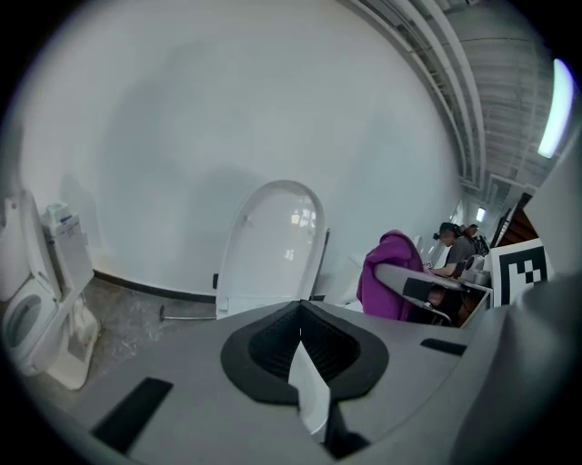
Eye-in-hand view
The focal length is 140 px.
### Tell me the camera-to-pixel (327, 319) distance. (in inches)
3.1 inches

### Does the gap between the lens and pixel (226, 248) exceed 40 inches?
no

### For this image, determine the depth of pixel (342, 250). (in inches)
45.1 inches

